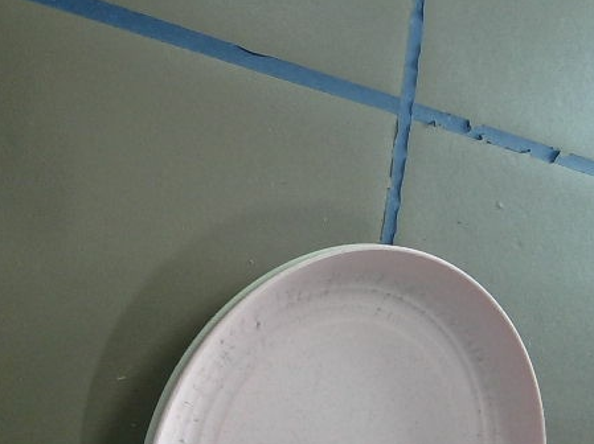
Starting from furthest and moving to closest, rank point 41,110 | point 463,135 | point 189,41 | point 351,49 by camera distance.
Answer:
point 463,135
point 351,49
point 189,41
point 41,110

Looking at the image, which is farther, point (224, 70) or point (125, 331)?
point (224, 70)

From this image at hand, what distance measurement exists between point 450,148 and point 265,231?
0.13m

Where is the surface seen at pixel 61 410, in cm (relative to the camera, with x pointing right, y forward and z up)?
(-10.4, 26.6, -8.3)

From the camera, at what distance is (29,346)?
260 millimetres

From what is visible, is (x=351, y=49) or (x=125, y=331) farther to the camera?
(x=351, y=49)

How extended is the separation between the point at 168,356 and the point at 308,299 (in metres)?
0.07

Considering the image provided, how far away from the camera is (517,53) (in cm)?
39.9

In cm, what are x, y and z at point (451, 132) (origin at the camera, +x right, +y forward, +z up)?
(9.2, 37.3, 5.3)

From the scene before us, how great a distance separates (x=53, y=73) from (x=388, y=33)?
0.18m

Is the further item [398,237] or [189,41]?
[398,237]

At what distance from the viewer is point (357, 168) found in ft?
1.12

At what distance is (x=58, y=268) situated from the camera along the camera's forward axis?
0.27 meters

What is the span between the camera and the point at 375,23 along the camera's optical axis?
34.8 cm

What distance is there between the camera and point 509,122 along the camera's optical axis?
39.5 centimetres

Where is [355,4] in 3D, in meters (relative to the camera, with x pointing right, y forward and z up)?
(0.032, 0.342, 0.119)

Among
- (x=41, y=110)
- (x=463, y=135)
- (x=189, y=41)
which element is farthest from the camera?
(x=463, y=135)

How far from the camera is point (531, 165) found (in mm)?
404

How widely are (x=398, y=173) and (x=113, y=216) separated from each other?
0.535ft

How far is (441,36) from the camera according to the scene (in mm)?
370

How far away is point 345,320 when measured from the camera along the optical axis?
314mm

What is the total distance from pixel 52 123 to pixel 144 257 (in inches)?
2.84

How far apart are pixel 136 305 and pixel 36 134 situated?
0.09 meters
